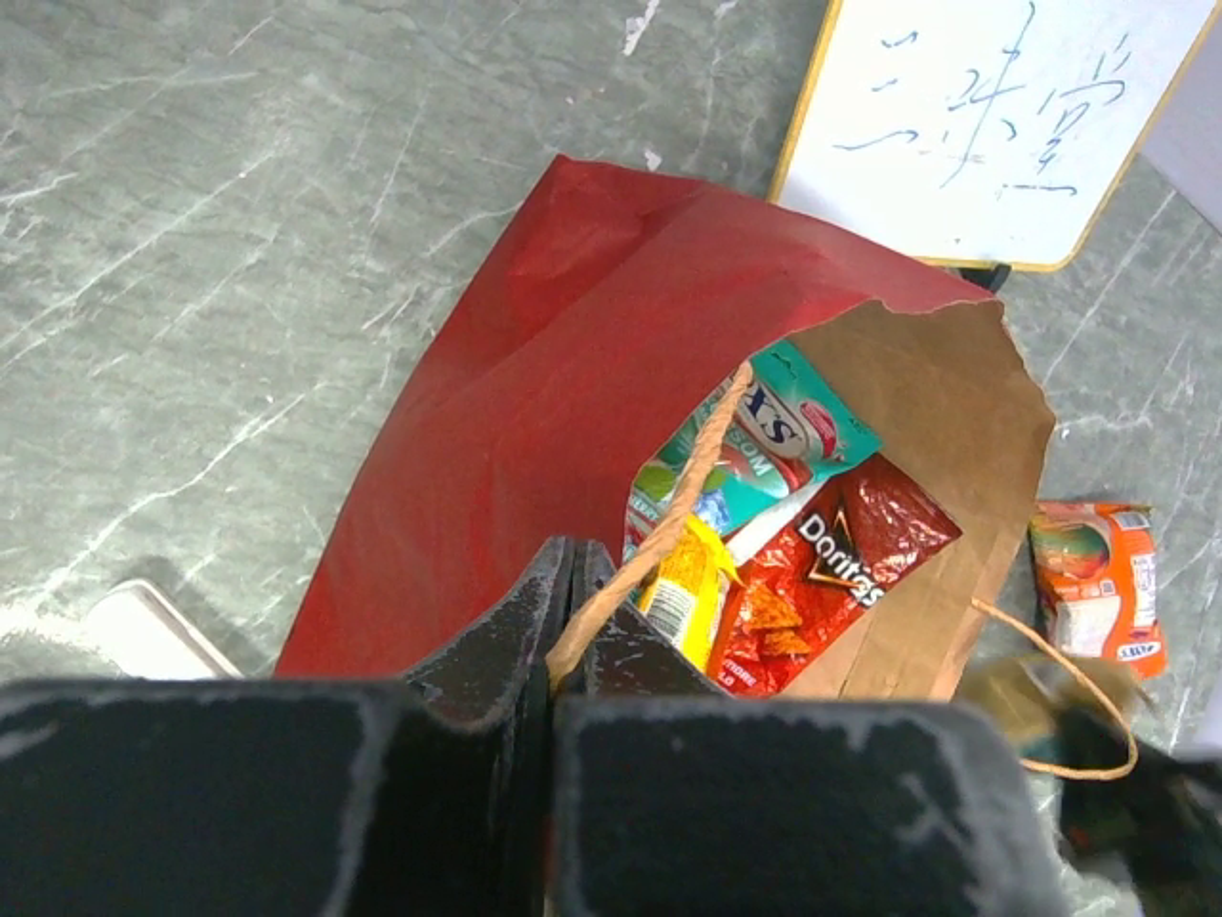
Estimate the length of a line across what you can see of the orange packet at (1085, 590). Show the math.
True size ≈ 10.0 cm
Endpoints: (1038, 596), (1154, 583)
Size in the image = √((1154 − 1038)² + (596 − 583)²) = 117 px
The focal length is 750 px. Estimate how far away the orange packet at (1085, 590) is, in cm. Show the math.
Distance from the camera = focal length × true size ÷ size in the image = 750 × 10.0 ÷ 117 = 64.1 cm
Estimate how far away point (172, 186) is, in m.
0.38
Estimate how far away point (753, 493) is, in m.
0.38
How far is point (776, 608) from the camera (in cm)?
41.0
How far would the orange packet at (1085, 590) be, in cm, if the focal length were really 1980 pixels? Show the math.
Distance from the camera = focal length × true size ÷ size in the image = 1980 × 10.0 ÷ 117 = 169.2 cm
